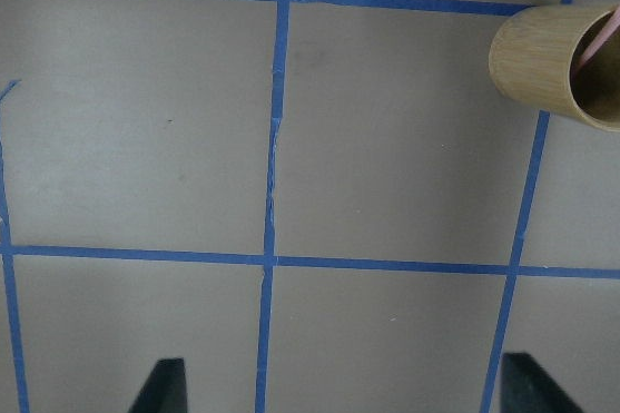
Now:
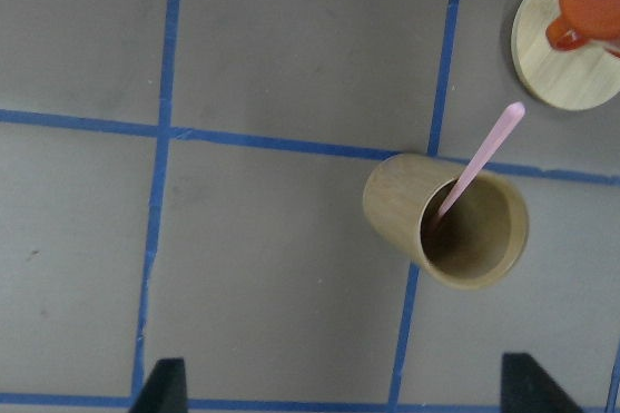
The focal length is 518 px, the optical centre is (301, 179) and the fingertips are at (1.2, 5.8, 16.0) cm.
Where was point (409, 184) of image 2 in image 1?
[551, 26]
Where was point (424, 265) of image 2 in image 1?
[571, 109]
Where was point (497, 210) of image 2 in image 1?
out of view
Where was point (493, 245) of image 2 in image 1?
out of view
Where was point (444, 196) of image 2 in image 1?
[594, 35]
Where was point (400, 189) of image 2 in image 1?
[540, 34]
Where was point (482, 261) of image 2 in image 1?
out of view
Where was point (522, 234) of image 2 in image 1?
out of view
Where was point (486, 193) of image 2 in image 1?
out of view
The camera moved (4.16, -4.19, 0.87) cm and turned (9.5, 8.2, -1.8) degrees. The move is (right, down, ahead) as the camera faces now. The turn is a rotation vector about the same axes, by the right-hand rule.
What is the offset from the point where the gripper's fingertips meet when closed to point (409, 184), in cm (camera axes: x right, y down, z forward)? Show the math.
Match in image 1: (551, 26)
Lens distortion: small
Corrected for the turn = (551, 26) rotated by (-9.5, -8.2, 1.8) degrees = (462, 128)
Shift in y = 128 - 184 = -56 px
Pixels from centre = 128 - 179 = -51 px
Depth = (focal length * move down - pixels from centre * move ahead) / shift = (518 * (-4.19) - (-51) * 0.87) / (-56) = (-2170.42 - (-44.37)) / (-56) = -2126.05 / (-56) = 38.0 cm
Right of the camera = (x - centre x) * depth / focal length = (409 - 301) * 38.0 / 518 = 7.9 cm
Down from the camera = (y - centre y) * depth / focal length = (184 - 179) * 38.0 / 518 = 0.4 cm
Offset = (right, down, depth) - fingertips = (7.9, 0.4, 38.0) - (1.2, 5.8, 16.0) = (6.7, -5.4, 22.0) cm
Would the fingertips close on that exact spot? no
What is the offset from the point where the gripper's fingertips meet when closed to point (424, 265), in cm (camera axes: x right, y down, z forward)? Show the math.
Match in image 1: (571, 109)
Lens distortion: small
Corrected for the turn = (571, 109) rotated by (-9.5, -8.2, 1.8) degrees = (482, 204)
Shift in y = 204 - 265 = -61 px
Pixels from centre = 204 - 179 = 25 px
Depth = (focal length * move down - pixels from centre * move ahead) / shift = (518 * (-4.19) - 25 * 0.87) / (-61) = (-2170.42 - 21.75) / (-61) = -2192.17 / (-61) = 35.9 cm
Right of the camera = (x - centre x) * depth / focal length = (424 - 301) * 35.9 / 518 = 8.5 cm
Down from the camera = (y - centre y) * depth / focal length = (265 - 179) * 35.9 / 518 = 6.0 cm
Offset = (right, down, depth) - fingertips = (8.5, 6.0, 35.9) - (1.2, 5.8, 16.0) = (7.3, 0.2, 19.9) cm
Would the fingertips close on that exact spot? no
